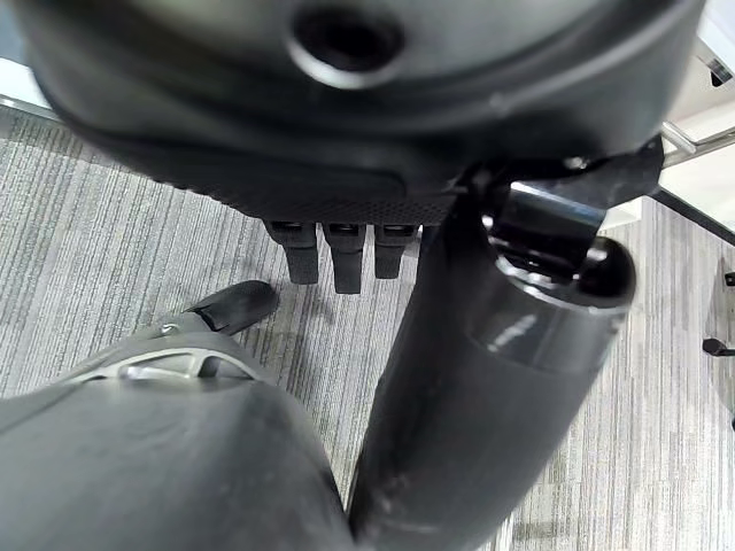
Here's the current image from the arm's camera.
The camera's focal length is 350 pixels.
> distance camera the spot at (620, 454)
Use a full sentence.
The camera sees the spot at (620, 454) at a depth of 33.3 inches.
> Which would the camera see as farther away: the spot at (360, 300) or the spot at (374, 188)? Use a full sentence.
Between the spot at (360, 300) and the spot at (374, 188), the object deeper in the scene is the spot at (360, 300).
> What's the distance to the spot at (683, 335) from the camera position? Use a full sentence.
The camera sees the spot at (683, 335) at a depth of 39.2 inches.
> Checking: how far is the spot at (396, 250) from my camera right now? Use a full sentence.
The spot at (396, 250) appears at a camera distance of 6.8 inches.
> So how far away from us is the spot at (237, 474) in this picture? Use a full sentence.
From the lens, the spot at (237, 474) is about 3.1 inches away.
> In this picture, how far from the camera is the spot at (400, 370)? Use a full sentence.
The estimated depth of the spot at (400, 370) from the camera is 3.0 inches.
